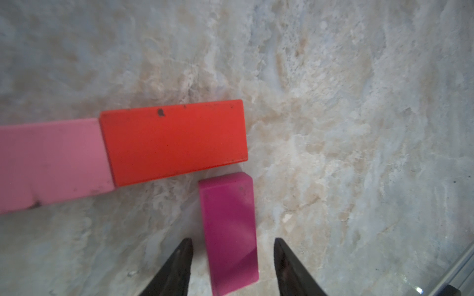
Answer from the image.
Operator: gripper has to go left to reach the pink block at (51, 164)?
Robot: yes
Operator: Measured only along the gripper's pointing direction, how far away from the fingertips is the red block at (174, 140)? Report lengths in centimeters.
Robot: Still 0.7 centimeters.
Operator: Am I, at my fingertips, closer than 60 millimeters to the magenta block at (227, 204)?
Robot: yes
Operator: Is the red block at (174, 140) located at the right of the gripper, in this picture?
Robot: no
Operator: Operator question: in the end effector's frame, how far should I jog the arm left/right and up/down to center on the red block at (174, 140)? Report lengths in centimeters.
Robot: Go 2.7 centimeters to the left and 5.8 centimeters up.
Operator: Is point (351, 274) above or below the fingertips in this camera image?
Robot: In the camera image, point (351, 274) is below the fingertips.
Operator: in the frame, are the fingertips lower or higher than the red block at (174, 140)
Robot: In the frame, the fingertips appear lower than the red block at (174, 140).
